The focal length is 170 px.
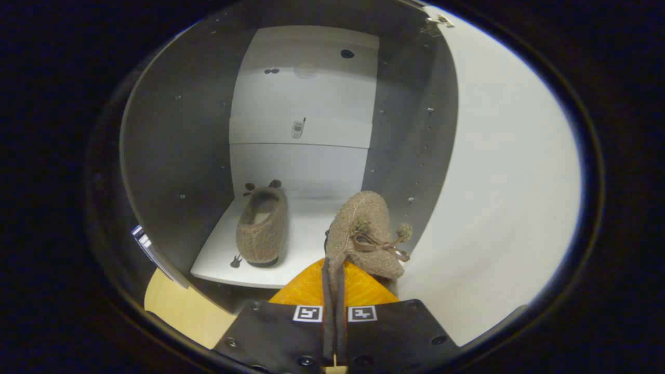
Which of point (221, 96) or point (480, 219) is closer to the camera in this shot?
point (480, 219)

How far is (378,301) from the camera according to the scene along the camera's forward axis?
77mm

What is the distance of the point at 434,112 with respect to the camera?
0.595 feet

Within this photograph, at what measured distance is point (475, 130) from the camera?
0.403 ft

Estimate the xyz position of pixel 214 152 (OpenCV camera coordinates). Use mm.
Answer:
(-237, -91, 259)

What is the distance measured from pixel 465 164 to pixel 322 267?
182 mm

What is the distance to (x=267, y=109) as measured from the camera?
1.027 ft

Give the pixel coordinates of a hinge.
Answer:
(439,22)

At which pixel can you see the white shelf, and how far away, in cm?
[218,254], 19.5 cm

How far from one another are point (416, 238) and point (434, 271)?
6.5 centimetres

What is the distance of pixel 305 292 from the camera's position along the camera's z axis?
0.087 meters

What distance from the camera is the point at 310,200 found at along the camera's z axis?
1.388 feet

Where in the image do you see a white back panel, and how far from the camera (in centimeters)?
(306, 104), 32.8 centimeters

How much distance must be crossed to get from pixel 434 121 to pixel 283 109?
30.3cm

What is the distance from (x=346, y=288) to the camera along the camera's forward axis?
9.2cm

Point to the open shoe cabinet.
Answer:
[176,156]

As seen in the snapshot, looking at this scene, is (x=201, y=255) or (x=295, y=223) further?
(x=295, y=223)

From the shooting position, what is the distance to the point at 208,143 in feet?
0.734

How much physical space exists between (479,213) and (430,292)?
0.463 ft

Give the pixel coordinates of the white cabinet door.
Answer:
(509, 198)

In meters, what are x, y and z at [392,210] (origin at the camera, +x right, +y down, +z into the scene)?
(0.101, 0.035, 0.299)

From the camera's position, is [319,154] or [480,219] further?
[319,154]
